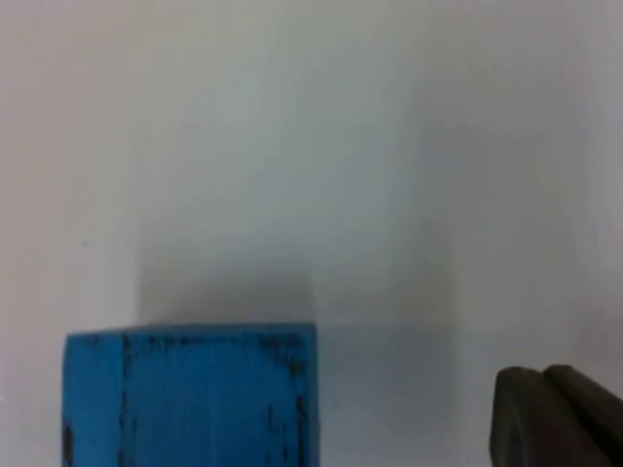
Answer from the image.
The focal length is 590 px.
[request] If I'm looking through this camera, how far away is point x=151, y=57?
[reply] 17.5 centimetres
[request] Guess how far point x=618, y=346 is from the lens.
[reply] 15.9 centimetres
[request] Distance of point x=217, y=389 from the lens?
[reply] 11.3 centimetres
